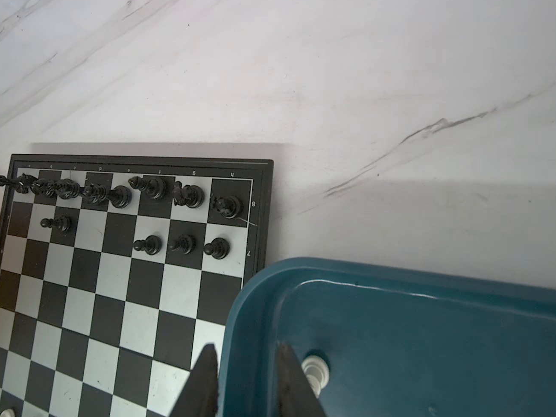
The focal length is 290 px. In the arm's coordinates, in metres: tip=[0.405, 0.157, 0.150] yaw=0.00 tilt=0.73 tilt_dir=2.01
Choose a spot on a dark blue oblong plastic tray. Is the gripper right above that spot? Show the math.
Dark blue oblong plastic tray: pixel (481, 372)
Going straight down, the gripper lands at: (302, 298)
Error right in the picture ≈ 0.107 m
Error up in the picture ≈ -0.036 m
Picture right, in the arm's axes = (cos(yaw), sin(yaw)) = (cos(0.00), sin(0.00)) = (1.000, 0.000)
Picture up, in the arm's axes = (-sin(yaw), cos(yaw)) = (0.000, 1.000)
Move = error right × picture right + error up × picture up = 0.107 × (1.000, 0.000) + (-0.036) × (0.000, 1.000) = (0.107, -0.036) m
Goal = tip + move = (0.405, 0.157) + (0.107, -0.036) = (0.512, 0.121) m
Length of the move = √(0.107² + (-0.036)²) = 0.113 m
Lined up (within 0.02 m)? 0.113 ≥ 0.02, so no
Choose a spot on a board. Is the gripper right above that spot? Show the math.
Board: pixel (102, 319)
Going straight down, the gripper lands at: (302, 298)
Error right in the picture ≈ -0.177 m
Error up in the picture ≈ -0.023 m
Picture right, in the arm's axes = (cos(yaw), sin(yaw)) = (cos(0.00), sin(0.00)) = (1.000, 0.000)
Picture up, in the arm's axes = (-sin(yaw), cos(yaw)) = (0.000, 1.000)
Move = error right × picture right + error up × picture up = -0.177 × (1.000, 0.000) + (-0.023) × (0.000, 1.000) = (-0.177, -0.023) m
Goal = tip + move = (0.405, 0.157) + (-0.177, -0.023) = (0.228, 0.134) m
Length of the move = √((-0.177)² + (-0.023)²) = 0.178 m
Lined up (within 0.02 m)? 0.178 ≥ 0.02, so no
